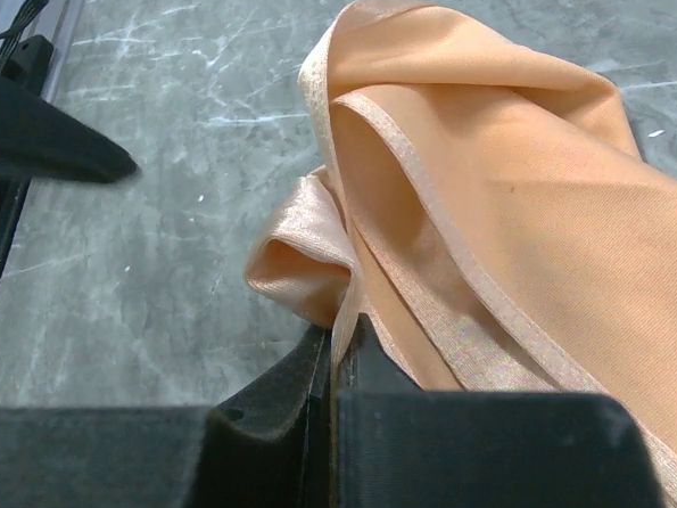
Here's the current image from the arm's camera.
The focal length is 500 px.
Q: From the jaws, how far left or right is the cloth @ (545, 270) (inches)? Tell me briefly.
A: For the cloth @ (545, 270): 2.2 inches to the right.
Q: Give the along-axis distance from the fingertip plane to the cloth @ (545, 270). I need it in inches. Tell me briefly.
A: 0.3 inches more.
